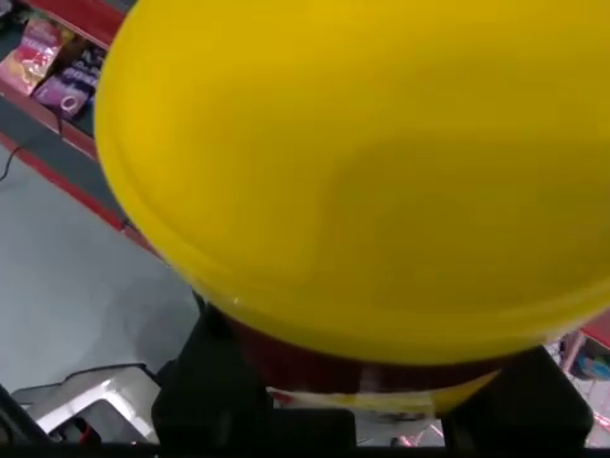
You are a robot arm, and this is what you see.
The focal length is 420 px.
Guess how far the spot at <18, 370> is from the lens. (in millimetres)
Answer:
The spot at <18, 370> appears at a camera distance of 1103 millimetres.
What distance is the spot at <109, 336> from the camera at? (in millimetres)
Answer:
Relative to the camera, the spot at <109, 336> sits at a depth of 1110 millimetres.
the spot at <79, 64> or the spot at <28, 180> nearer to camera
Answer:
Between the spot at <79, 64> and the spot at <28, 180>, the one that comes first in depth is the spot at <79, 64>.
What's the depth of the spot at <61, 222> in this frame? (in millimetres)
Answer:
The camera sees the spot at <61, 222> at a depth of 1235 millimetres.
